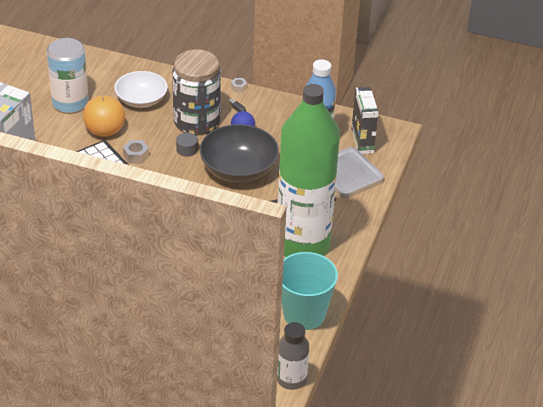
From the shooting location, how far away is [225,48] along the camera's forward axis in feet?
12.642

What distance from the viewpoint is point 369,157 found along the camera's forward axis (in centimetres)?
232.2

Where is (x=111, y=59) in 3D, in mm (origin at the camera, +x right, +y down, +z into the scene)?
(-299, -269, 2504)

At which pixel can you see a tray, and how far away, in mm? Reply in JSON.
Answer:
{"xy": [355, 174], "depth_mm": 2283}

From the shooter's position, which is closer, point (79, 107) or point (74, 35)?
point (79, 107)

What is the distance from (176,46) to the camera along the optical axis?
3.855 metres

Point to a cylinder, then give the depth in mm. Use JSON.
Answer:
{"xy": [187, 144], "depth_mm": 2293}

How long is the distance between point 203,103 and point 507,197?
1.342 meters

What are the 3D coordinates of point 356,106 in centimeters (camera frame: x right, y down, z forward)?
(14.7, -16.8, 231.2)

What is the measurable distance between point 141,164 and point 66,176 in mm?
824

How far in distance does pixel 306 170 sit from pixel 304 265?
148mm

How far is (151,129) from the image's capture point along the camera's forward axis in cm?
235.8

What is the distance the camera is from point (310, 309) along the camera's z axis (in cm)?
197.9

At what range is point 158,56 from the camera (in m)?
3.816

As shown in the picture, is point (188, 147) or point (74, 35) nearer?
point (188, 147)

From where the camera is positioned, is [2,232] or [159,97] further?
[159,97]

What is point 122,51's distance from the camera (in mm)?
3828

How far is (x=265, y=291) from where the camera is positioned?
1.479 m

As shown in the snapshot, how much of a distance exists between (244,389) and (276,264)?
226mm
